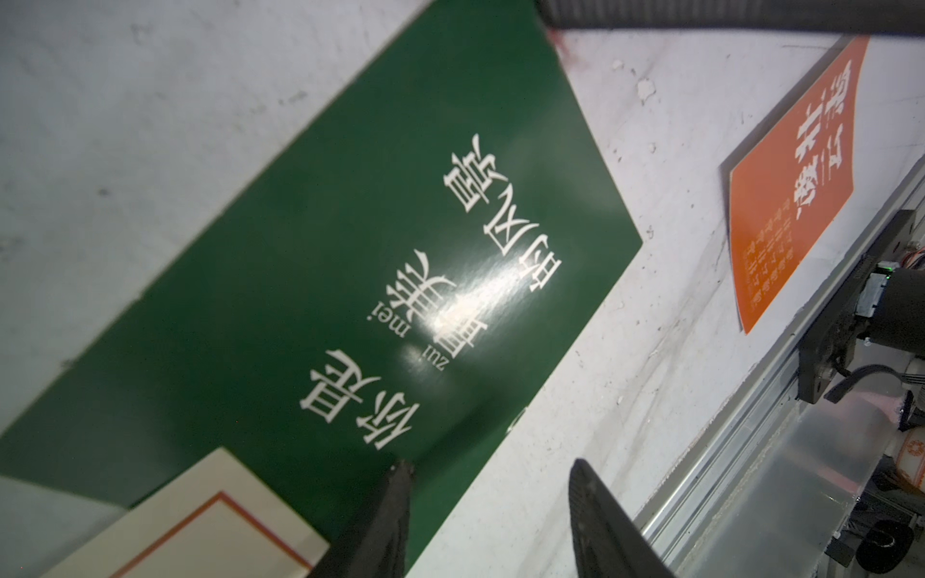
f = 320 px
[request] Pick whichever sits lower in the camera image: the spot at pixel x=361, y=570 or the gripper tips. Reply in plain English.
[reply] In the camera image, the spot at pixel x=361, y=570 appears lower than the gripper tips.
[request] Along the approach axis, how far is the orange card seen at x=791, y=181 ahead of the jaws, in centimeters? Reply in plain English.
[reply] Measured along the approach axis, the fingertips are short of the orange card seen at x=791, y=181 by 12.3 centimeters.
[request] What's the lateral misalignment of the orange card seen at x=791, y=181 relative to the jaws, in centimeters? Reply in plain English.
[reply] For the fingers to line up with the orange card seen at x=791, y=181, the hand should shift 17.4 centimeters right.
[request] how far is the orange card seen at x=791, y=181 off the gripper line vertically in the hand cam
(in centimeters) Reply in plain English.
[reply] In the gripper's frame, the orange card seen at x=791, y=181 sits relative to its pointing line, up or down, at 5.7 centimeters up.
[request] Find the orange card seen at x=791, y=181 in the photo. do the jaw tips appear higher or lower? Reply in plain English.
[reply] In the photo, the jaw tips appear lower than the orange card seen at x=791, y=181.
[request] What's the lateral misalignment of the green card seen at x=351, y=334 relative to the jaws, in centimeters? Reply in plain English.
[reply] Laterally, the green card seen at x=351, y=334 lies away from the gripper tips by 3.1 centimeters left.
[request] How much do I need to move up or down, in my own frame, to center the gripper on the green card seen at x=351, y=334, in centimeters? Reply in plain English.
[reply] The gripper-frame vertical offset from the gripper line to the green card seen at x=351, y=334 comes out to 4.3 centimeters up.
